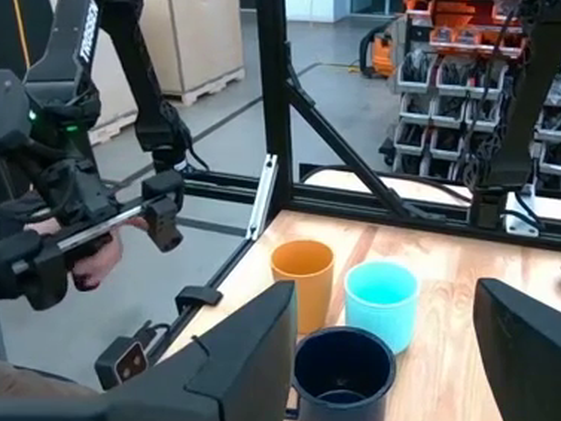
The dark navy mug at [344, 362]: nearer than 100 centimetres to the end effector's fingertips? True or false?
True.

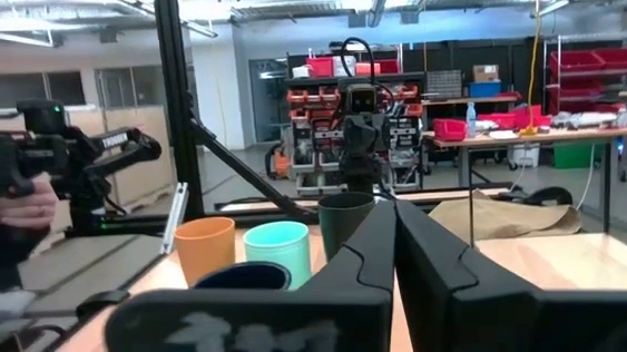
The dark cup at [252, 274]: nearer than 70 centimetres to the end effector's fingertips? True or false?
True.

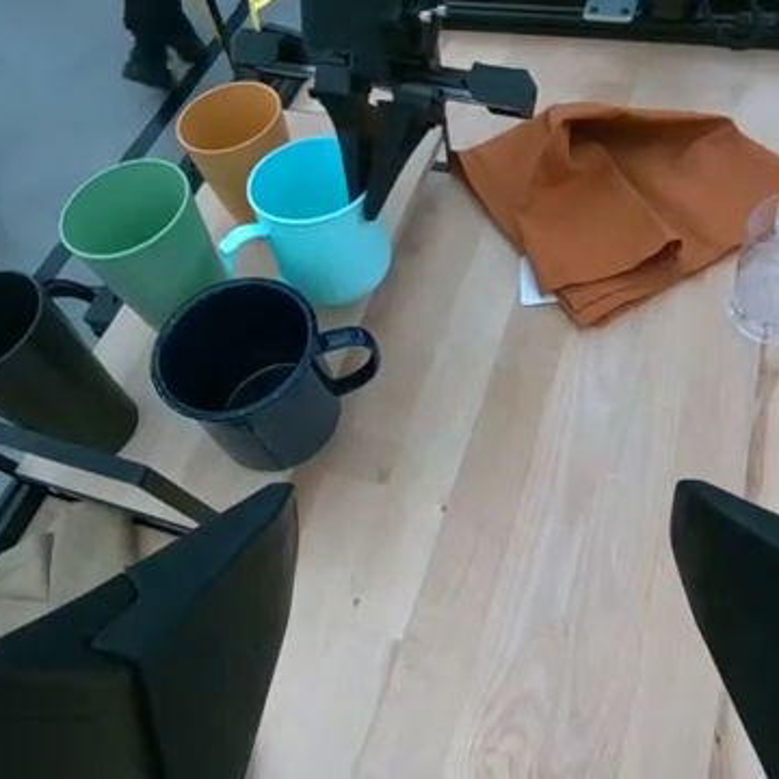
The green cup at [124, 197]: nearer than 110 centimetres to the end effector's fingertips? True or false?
True.

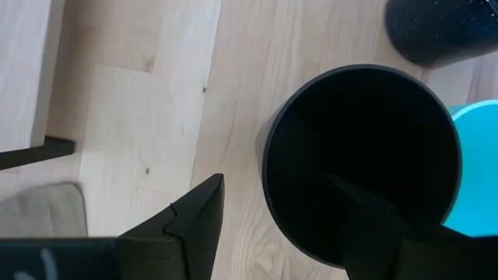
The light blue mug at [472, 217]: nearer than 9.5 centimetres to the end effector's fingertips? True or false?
False.

